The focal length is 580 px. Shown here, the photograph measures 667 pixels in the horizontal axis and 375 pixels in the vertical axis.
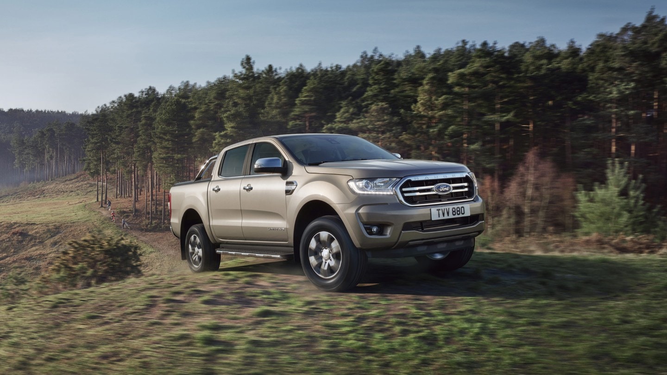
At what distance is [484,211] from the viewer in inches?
271

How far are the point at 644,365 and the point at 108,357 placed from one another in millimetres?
3937

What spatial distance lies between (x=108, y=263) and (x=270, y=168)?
29.5 feet

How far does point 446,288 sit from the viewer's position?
6.60 m

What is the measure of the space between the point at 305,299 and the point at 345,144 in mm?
2527

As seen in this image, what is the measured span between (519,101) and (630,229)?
37.1 metres

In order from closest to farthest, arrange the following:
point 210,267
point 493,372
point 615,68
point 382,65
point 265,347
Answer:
point 493,372 → point 265,347 → point 210,267 → point 615,68 → point 382,65

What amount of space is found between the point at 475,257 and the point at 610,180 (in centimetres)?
789

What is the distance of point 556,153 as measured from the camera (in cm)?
4909

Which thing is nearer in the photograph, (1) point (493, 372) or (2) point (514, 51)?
(1) point (493, 372)

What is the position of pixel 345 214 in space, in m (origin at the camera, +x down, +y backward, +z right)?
(0.29, -6.20, 0.13)

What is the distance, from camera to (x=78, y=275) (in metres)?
13.2

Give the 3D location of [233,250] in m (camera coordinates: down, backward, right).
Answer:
(0.89, -8.25, -1.41)

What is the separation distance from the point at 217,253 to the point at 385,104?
44.7m

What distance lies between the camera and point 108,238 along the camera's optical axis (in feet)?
50.5

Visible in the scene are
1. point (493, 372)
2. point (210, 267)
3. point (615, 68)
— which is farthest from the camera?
point (615, 68)

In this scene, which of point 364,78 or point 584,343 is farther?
point 364,78

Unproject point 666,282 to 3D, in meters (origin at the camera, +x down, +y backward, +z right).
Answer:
(1.04, -6.35, 3.62)

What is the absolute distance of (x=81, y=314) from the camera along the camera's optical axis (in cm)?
618

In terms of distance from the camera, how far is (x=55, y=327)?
5.73 meters

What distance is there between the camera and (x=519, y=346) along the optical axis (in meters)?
4.36

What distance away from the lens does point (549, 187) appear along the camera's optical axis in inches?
952

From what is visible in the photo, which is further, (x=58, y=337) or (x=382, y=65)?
(x=382, y=65)
